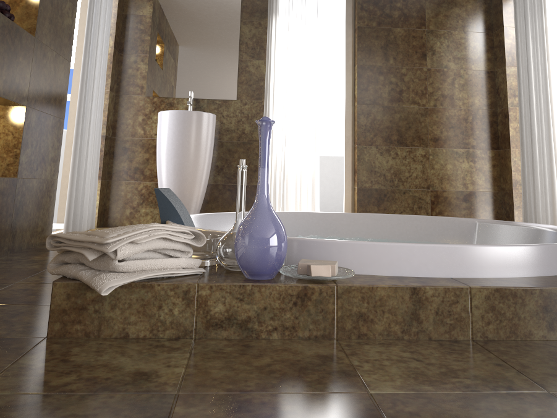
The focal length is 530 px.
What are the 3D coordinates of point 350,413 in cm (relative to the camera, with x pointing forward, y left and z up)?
(96, -12, -32)

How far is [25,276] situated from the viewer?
212cm

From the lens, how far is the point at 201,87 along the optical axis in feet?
14.7

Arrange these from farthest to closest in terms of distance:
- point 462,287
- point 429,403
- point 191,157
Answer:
point 191,157 > point 462,287 > point 429,403

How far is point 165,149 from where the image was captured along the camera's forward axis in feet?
13.4

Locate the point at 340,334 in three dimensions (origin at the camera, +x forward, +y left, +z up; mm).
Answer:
(1381, -148, -288)

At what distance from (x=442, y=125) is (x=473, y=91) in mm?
436

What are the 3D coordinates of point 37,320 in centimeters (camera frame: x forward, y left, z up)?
(149, 61, -27)

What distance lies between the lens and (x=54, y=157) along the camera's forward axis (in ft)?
10.4

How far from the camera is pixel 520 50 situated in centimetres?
415

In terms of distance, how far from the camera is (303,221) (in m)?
3.17

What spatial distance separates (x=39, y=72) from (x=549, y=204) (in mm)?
3456

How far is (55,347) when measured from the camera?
127cm

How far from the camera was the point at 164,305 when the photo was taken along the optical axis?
135cm

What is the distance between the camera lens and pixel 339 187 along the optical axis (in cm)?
720

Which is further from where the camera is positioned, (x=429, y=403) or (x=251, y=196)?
(x=251, y=196)

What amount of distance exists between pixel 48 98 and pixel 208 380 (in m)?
2.37

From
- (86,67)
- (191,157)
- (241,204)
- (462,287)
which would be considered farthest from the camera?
(191,157)

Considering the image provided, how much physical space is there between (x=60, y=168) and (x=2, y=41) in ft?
6.50

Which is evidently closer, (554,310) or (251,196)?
(554,310)

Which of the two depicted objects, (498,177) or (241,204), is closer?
(241,204)

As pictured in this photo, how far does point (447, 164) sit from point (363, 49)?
4.06ft

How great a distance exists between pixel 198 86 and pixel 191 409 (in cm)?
380
